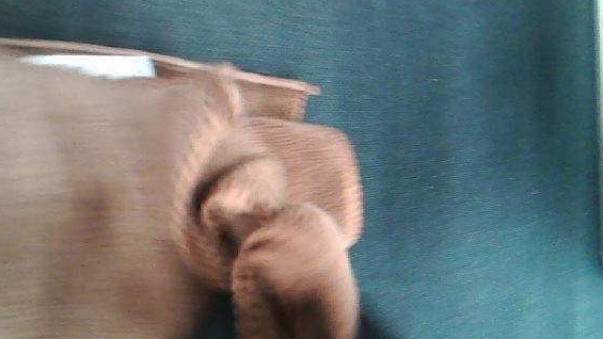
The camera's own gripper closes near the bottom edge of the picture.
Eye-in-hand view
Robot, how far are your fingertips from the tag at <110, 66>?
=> 0.107 m
